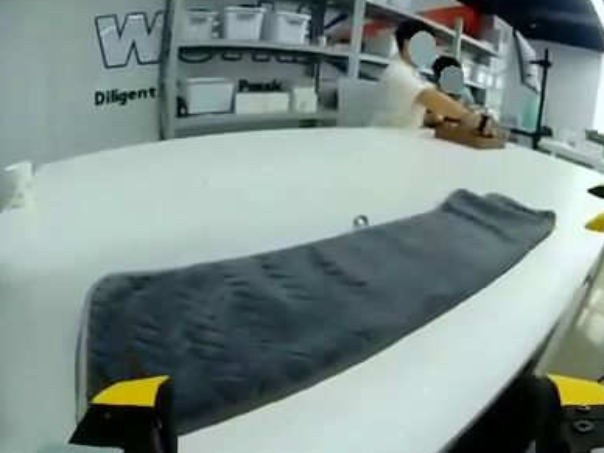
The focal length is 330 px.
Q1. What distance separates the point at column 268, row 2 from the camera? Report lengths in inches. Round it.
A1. 101

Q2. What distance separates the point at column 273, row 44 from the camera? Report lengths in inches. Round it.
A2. 85

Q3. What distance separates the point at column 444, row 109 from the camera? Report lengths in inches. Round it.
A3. 57

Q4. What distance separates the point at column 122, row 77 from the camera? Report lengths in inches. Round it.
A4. 87

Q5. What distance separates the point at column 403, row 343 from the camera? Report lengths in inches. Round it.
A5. 10

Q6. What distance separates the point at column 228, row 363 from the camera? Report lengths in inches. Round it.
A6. 9

